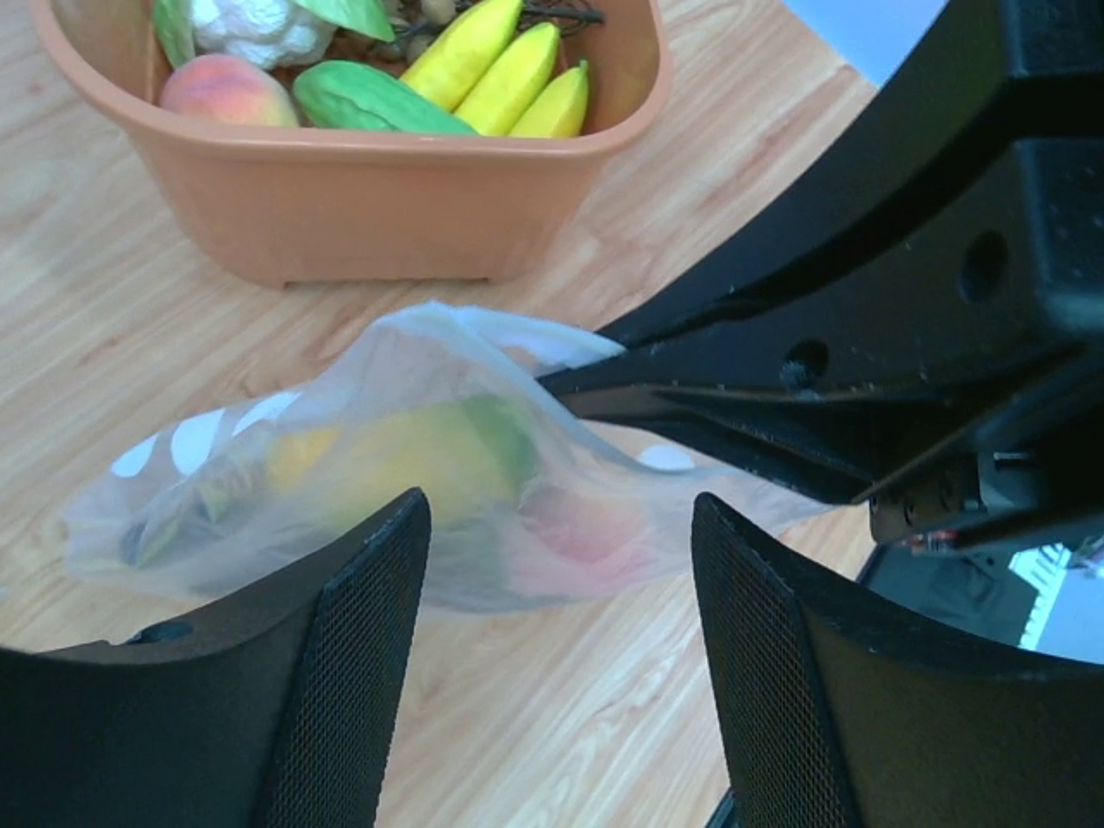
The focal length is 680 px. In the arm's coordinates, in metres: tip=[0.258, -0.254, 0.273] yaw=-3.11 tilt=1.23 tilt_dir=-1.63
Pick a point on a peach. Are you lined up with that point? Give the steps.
Peach: at (216, 87)
Where the gripper would land if it went straight down: (454, 608)
Error right in the image ~ -0.148 m
Error up in the image ~ 0.248 m
Image right, in the arm's axes = (cos(yaw), sin(yaw)) = (cos(-3.11), sin(-3.11)) = (-1.000, -0.032)
Image up, in the arm's axes = (-sin(yaw), cos(yaw)) = (0.032, -1.000)
Move = error right * image right + error up * image up = -0.148 * (-1.000, -0.032) + 0.248 * (0.032, -1.000) = (0.156, -0.243) m
New position = tip + move = (0.258, -0.254) + (0.156, -0.243) = (0.414, -0.497) m
Distance to move = sqrt(0.156**2 + (-0.243)**2) = 0.289 m
Lined up (within 0.02 m)? 0.289 >= 0.02, so no
